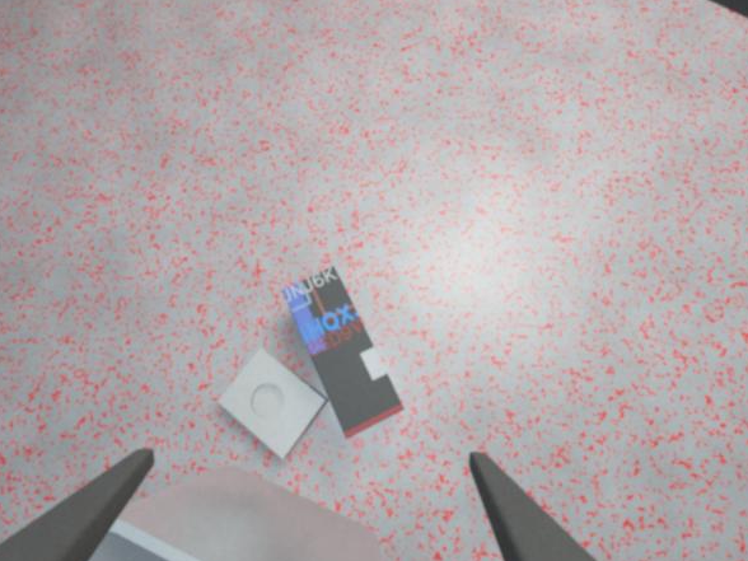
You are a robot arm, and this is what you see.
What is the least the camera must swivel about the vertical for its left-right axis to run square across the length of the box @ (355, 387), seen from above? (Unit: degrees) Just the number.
22
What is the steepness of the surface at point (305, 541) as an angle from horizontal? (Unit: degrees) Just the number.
90
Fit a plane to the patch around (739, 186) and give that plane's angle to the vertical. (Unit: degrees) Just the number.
90
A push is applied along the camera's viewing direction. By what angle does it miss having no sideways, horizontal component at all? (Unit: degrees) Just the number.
17
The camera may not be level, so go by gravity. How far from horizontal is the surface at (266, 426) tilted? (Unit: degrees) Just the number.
0
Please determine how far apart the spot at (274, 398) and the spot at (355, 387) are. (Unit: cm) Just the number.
7
